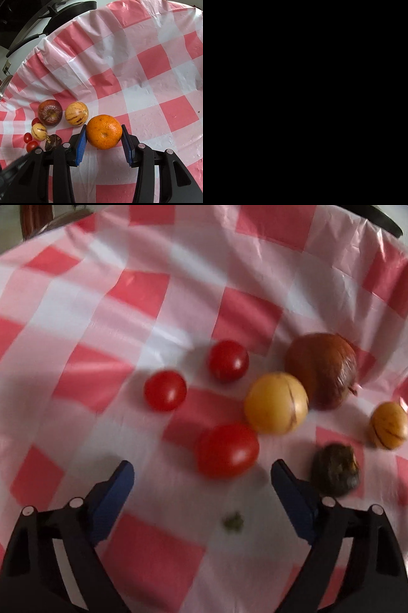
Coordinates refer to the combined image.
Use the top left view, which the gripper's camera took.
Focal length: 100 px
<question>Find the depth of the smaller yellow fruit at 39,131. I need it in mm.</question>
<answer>roughly 182 millimeters</answer>
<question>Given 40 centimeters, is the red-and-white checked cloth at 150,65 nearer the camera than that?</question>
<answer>yes</answer>
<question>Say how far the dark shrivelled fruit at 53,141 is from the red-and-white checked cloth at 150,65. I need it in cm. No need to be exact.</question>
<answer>roughly 23 centimeters</answer>
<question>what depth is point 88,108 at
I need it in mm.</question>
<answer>roughly 207 millimeters</answer>
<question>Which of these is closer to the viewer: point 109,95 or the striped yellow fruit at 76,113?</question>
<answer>the striped yellow fruit at 76,113</answer>
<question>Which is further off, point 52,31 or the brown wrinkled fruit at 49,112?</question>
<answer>point 52,31</answer>
